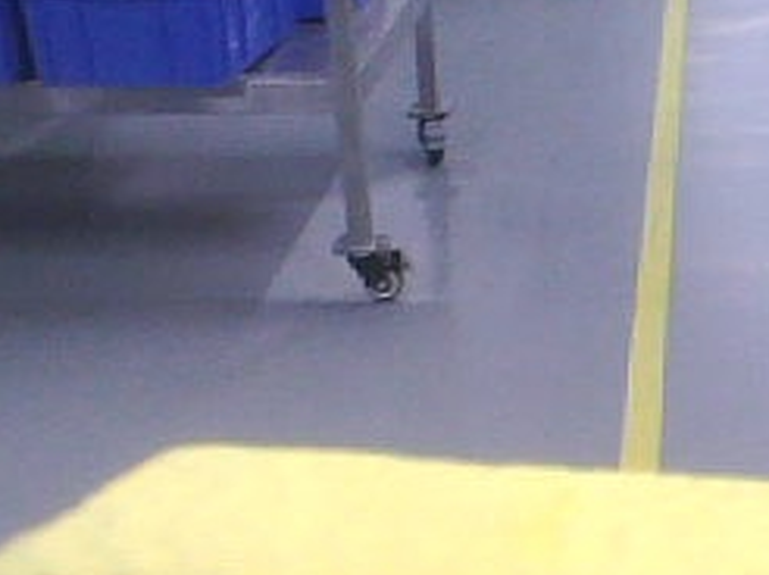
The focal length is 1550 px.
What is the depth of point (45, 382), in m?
2.446
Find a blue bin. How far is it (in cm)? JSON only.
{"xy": [157, 4], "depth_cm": 248.9}
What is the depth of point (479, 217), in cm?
308.8
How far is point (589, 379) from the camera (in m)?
2.443
